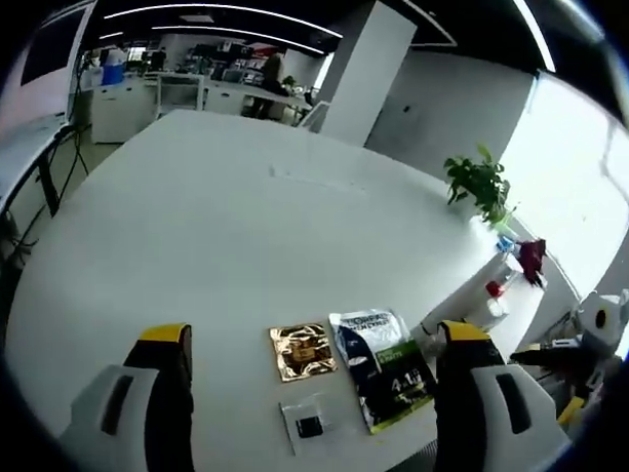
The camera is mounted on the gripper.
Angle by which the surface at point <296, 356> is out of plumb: 90 degrees
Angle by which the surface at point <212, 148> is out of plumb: 90 degrees
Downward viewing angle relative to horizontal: 36 degrees
